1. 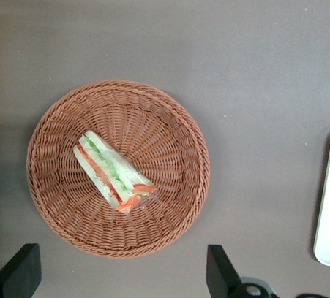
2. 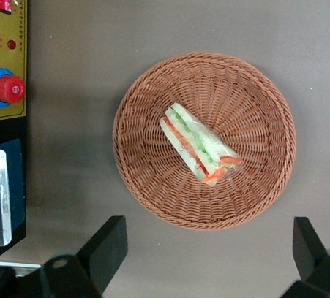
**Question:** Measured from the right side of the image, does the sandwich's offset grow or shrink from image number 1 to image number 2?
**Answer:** shrink

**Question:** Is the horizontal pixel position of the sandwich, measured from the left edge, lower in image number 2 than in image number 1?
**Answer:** no

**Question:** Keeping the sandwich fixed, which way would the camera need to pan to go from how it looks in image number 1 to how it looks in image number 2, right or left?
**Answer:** left

